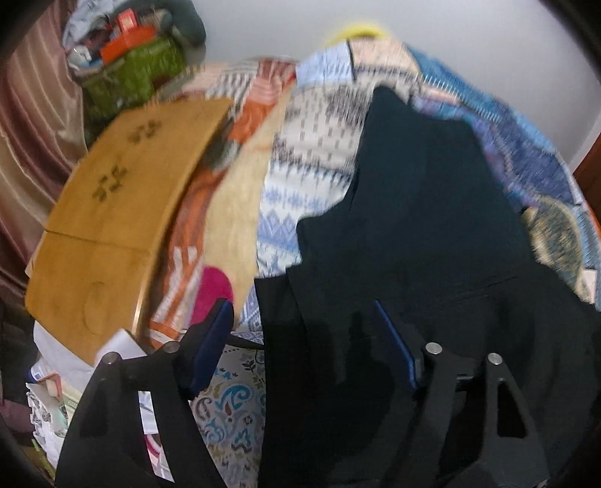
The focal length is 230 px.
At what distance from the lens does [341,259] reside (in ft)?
0.603

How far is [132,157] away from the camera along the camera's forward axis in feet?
0.997

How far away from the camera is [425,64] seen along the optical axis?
32.8 centimetres

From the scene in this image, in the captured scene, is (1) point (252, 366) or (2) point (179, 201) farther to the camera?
(2) point (179, 201)

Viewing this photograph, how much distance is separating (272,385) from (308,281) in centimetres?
7.9

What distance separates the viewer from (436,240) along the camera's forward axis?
192mm

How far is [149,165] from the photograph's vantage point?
294mm

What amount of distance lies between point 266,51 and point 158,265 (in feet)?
4.163

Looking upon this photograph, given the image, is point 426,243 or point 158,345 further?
point 158,345

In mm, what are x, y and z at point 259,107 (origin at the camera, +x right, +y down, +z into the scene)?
(-104, -330, 491)

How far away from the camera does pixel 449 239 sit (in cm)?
19.0

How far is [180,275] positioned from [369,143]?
284mm

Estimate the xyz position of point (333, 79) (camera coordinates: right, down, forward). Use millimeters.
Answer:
(55, -287, 330)

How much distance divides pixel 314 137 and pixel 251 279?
0.204m

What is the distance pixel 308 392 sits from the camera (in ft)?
0.407

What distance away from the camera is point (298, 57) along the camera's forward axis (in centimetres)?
95.1

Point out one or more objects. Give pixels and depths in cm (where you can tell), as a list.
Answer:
- curtain [30, 131]
- patchwork bedspread [312, 158]: 26.6 cm
- wooden board [113, 207]: 25.6 cm
- full green bag [132, 83]

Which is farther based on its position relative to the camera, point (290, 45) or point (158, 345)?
point (290, 45)
